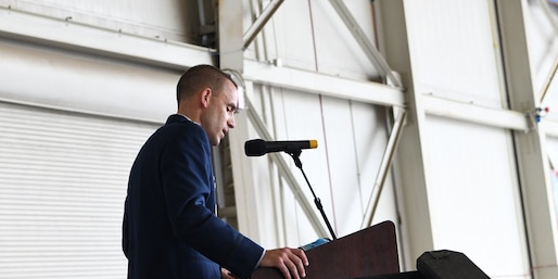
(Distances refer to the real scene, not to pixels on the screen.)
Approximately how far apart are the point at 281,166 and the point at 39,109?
333 cm

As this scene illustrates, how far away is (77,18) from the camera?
33.1 feet

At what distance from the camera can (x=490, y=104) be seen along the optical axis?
1644 cm

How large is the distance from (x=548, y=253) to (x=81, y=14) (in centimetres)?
879

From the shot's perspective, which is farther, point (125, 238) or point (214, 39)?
point (214, 39)

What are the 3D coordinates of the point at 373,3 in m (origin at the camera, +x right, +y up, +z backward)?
(1.22, 1.74, -14.40)

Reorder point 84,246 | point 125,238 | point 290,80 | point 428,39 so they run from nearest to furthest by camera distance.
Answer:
point 125,238, point 84,246, point 290,80, point 428,39

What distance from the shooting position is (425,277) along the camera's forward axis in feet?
7.52

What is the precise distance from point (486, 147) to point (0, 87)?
8.71 meters

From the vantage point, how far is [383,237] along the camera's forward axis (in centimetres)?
288

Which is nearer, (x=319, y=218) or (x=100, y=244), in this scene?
(x=100, y=244)

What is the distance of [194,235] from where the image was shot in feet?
9.41

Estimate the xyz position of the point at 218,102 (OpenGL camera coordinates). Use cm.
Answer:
(-17, 11, -324)

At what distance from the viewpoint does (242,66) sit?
37.3 feet

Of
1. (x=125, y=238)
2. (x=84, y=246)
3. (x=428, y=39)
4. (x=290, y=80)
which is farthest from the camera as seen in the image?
(x=428, y=39)

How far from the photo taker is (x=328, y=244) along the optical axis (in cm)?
281

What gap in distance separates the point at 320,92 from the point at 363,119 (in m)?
1.21

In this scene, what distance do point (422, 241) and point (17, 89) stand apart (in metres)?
6.32

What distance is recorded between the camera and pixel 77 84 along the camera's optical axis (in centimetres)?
967

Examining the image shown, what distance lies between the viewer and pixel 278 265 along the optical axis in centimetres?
270

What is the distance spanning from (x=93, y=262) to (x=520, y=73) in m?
8.91

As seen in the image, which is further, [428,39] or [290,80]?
[428,39]

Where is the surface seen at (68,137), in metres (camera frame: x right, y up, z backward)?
(-1.82, 0.02, -9.79)
